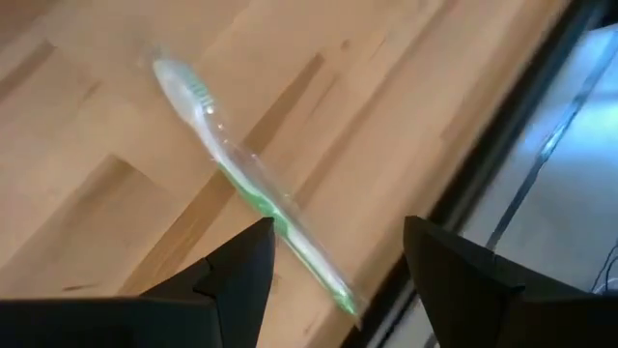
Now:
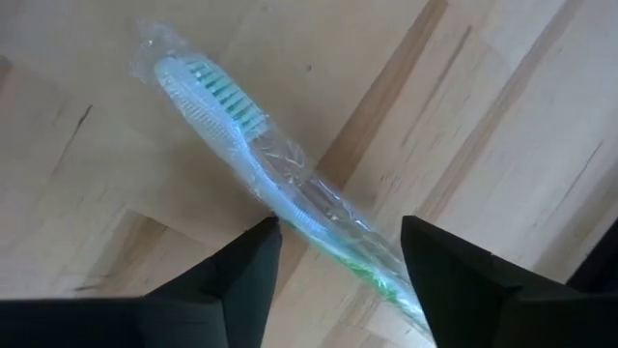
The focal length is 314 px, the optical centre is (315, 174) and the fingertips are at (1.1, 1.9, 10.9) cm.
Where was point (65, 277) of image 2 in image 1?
[52, 195]
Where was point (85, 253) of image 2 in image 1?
[72, 180]
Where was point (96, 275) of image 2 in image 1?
[76, 196]
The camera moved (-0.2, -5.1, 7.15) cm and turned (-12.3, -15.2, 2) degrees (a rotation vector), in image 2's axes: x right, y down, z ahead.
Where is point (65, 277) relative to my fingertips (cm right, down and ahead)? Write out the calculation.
Same point in image 1: (52, 195)
Lens distortion: small
Without the rotation = (52, 195) rotated by (12.3, 15.2, -2) degrees = (169, 135)
Disparity in y = 135 - 277 = -142 px
Pixels from centre = 135 - 174 = -39 px
Depth = (focal length * move down - pixels from centre * move ahead) / disparity = (314 * (-5.1) - (-39) * 7.15) / (-142) = (-1601.4 - (-278.85)) / (-142) = -1322.55 / (-142) = 9.3 cm
Right of the camera = (x - centre x) * depth / focal length = (65 - 315) * 9.3 / 314 = -7.4 cm
Down from the camera = (y - centre y) * depth / focal length = (277 - 174) * 9.3 / 314 = 3.1 cm
Offset = (right, down, depth) - fingertips = (-7.4, 3.1, 9.3) - (1.1, 1.9, 10.9) = (-8.5, 1.2, -1.6) cm
Would closing now pinch that exact spot? no
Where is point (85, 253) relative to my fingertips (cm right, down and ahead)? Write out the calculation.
Same point in image 1: (72, 180)
Lens distortion: small
Without the rotation = (72, 180) rotated by (12.3, 15.2, -2) degrees = (182, 122)
Disparity in y = 122 - 253 = -131 px
Pixels from centre = 122 - 174 = -52 px
Depth = (focal length * move down - pixels from centre * move ahead) / disparity = (314 * (-5.1) - (-52) * 7.15) / (-131) = (-1601.4 - (-371.8)) / (-131) = -1229.6 / (-131) = 9.4 cm
Right of the camera = (x - centre x) * depth / focal length = (85 - 315) * 9.4 / 314 = -6.9 cm
Down from the camera = (y - centre y) * depth / focal length = (253 - 174) * 9.4 / 314 = 2.4 cm
Offset = (right, down, depth) - fingertips = (-6.9, 2.4, 9.4) - (1.1, 1.9, 10.9) = (-8.0, 0.5, -1.5) cm
Would closing now pinch that exact spot? no
